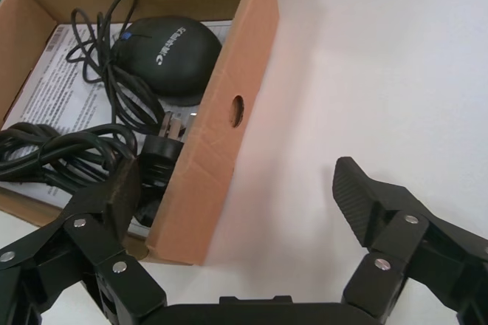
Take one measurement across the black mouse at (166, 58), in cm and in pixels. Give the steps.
True span ≈ 5.5 cm
Edge pixels: (147, 84), (195, 20)
Span in the image = √((195 - 147)² + (84 - 20)²) = 80 px
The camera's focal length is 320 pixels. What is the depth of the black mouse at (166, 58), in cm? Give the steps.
Distance = focal length · true span / span in the image = 320 · 5.5 / 80 = 22.0 cm
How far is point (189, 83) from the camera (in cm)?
21.1
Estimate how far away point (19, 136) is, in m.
0.25
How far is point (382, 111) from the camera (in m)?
0.19
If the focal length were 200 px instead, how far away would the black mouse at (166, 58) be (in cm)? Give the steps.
Distance = focal length · true span / span in the image = 200 · 5.5 / 80 = 13.8 cm
